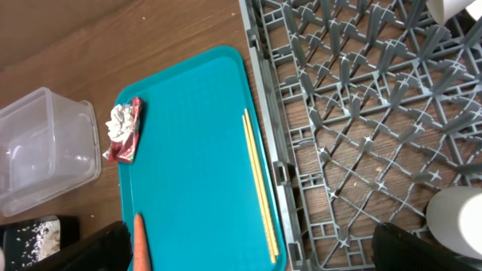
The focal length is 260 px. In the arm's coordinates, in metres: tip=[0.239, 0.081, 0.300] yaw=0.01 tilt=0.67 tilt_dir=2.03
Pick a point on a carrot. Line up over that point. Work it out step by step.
Carrot: pixel (141, 257)
Spot straight below the gripper: (320, 197)
Offset right in the picture ≈ -0.310 m
Offset up in the picture ≈ -0.112 m
Picture right, in the arm's axes = (cos(yaw), sin(yaw)) = (cos(0.01), sin(0.01)) = (1.000, 0.010)
Picture up, in the arm's axes = (-sin(yaw), cos(yaw)) = (-0.010, 1.000)
Move = offset right · picture right + offset up · picture up = -0.310 · (1.000, 0.010) + (-0.112) · (-0.010, 1.000) = (-0.309, -0.115) m
Target = tip + move = (0.239, 0.081) + (-0.309, -0.115) = (-0.070, -0.034) m
Distance to move = √((-0.309)² + (-0.115)²) = 0.330 m
Lined up before the move (within 0.02 m)? 0.330 ≥ 0.02, so no
